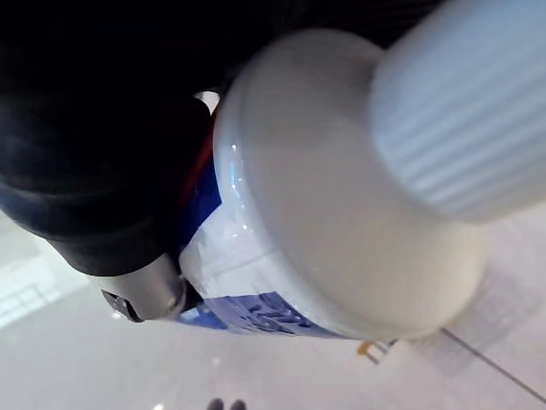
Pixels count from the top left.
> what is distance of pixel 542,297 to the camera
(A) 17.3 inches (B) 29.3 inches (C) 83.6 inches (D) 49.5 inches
A
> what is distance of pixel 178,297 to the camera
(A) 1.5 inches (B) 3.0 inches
B
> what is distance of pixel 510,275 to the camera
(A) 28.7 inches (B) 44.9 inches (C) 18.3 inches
C
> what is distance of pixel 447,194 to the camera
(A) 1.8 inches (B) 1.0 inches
A
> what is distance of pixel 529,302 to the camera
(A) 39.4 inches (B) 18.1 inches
B
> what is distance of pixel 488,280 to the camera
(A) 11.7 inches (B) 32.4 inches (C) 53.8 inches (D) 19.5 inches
D
